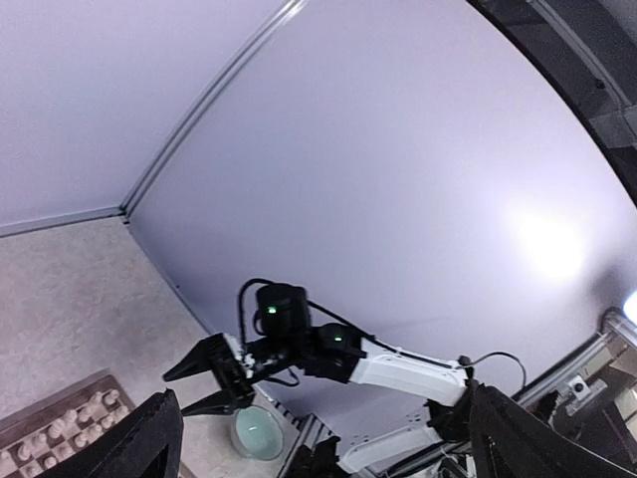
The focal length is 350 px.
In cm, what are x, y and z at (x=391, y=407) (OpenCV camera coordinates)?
(17.8, 41.7, 79.5)

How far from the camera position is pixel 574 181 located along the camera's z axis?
0.604 meters

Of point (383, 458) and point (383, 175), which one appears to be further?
point (383, 175)

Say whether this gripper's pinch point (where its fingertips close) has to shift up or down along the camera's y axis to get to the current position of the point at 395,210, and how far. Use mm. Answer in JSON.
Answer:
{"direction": "up", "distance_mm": 110}

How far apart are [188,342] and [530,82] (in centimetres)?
92.5

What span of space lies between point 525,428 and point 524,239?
70.0 cm

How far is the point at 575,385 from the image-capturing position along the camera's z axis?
0.617m

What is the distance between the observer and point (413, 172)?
27.20 inches

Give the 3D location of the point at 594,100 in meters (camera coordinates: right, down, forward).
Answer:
(2.354, -1.194, 2.200)

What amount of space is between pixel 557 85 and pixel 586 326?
263.6cm

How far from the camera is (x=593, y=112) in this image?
87.77 inches

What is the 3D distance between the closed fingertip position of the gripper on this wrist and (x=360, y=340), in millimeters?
410

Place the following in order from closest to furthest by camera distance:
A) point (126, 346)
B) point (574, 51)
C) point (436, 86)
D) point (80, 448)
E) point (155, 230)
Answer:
point (80, 448), point (126, 346), point (436, 86), point (155, 230), point (574, 51)

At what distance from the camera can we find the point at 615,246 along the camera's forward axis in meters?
0.594

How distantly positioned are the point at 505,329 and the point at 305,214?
0.515 m

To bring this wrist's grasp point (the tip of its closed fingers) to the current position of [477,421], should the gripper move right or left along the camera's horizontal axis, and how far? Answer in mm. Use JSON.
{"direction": "right", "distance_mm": 46}

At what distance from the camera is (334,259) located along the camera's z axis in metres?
0.761

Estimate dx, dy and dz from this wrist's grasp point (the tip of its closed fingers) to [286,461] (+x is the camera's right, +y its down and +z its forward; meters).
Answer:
(-0.075, 0.433, 0.568)

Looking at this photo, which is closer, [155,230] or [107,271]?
[107,271]

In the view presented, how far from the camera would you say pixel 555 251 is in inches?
25.06

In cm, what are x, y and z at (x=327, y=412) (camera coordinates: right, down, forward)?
(2.1, 44.9, 83.9)

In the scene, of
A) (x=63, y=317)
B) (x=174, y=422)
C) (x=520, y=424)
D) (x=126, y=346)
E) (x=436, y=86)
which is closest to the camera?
(x=520, y=424)

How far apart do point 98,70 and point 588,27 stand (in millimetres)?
3471

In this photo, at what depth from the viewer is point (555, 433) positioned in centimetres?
6.0

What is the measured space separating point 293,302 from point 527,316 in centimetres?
53.9

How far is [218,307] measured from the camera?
33.72 inches
